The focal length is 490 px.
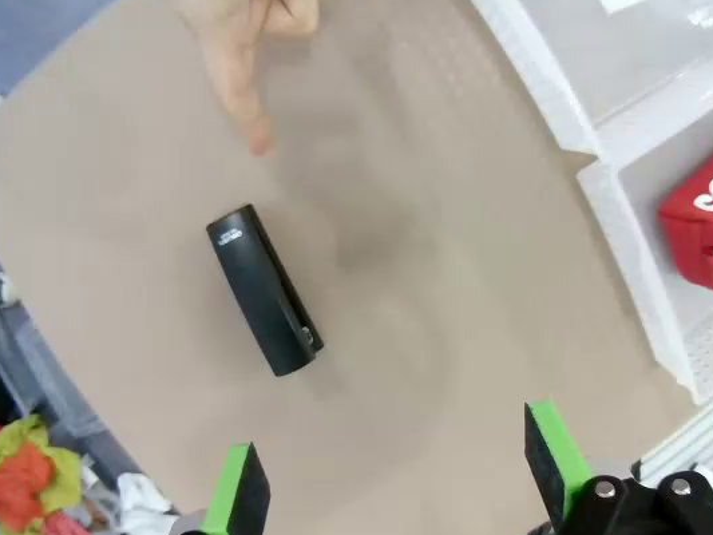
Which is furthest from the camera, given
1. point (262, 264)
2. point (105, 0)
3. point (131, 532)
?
point (131, 532)

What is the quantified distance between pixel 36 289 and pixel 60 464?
3.925 ft

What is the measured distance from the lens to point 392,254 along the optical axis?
13.90 inches

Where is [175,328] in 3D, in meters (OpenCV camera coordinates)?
(-0.140, 0.046, 0.357)

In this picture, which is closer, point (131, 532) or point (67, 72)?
point (67, 72)

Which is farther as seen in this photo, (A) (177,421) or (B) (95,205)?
(A) (177,421)

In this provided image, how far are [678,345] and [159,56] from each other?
0.438 meters

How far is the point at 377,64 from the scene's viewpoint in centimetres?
32.7

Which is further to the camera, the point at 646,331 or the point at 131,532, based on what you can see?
the point at 131,532

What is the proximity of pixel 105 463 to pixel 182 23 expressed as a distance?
1514mm

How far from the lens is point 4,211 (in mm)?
333

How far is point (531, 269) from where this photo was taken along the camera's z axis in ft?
1.178

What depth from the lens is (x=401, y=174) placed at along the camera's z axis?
34.3 centimetres

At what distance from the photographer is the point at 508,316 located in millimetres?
365

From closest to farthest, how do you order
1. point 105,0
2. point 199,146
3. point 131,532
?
point 199,146, point 105,0, point 131,532

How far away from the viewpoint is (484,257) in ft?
1.168

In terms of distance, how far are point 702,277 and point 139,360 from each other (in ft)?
1.475

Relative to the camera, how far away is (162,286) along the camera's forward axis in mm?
350

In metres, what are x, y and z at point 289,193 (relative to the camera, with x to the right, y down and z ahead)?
(-0.048, -0.053, 0.342)

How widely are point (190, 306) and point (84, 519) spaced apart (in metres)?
1.386

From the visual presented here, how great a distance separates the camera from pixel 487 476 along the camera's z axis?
393mm

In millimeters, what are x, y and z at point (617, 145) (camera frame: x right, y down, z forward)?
(171, -83, 283)

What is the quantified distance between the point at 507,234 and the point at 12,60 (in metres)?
1.509
